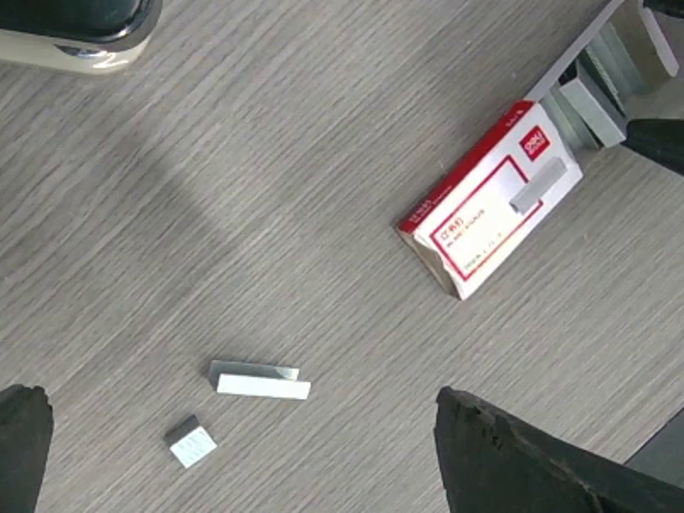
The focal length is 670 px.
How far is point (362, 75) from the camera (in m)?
0.229
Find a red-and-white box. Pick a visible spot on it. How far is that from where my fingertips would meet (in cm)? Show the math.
Where the fingertips would meet: pixel (239, 399), depth ≈ 14.9 cm
Red-and-white box: pixel (508, 186), depth ≈ 24.7 cm
Forward = object depth - fingertip depth = 24.7 - 14.9 = 9.8 cm
Right of the fingertips ≈ 9.8 cm
Down from the fingertips ≈ -6.7 cm
Straight-line distance = √(forward² + right² + down²) = √(9.8² + 9.8² + (-6.7)²) = 15.4 cm
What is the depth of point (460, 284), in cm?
25.6
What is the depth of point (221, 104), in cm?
21.8
